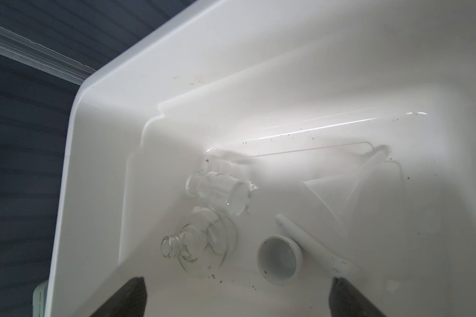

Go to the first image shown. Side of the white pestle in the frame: right.
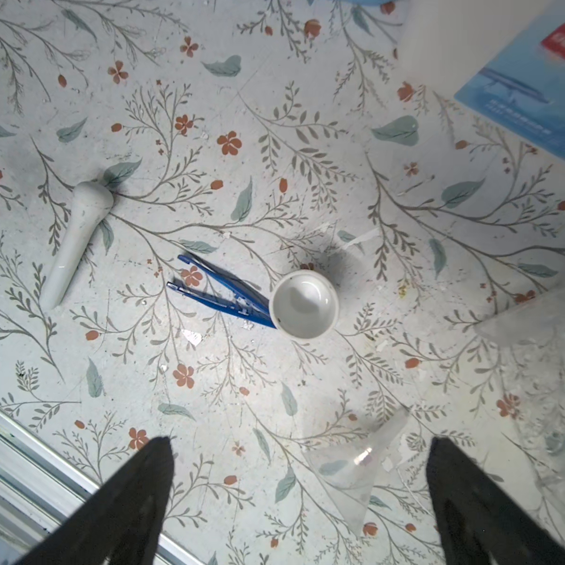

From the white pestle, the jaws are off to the right as seen in the photo.
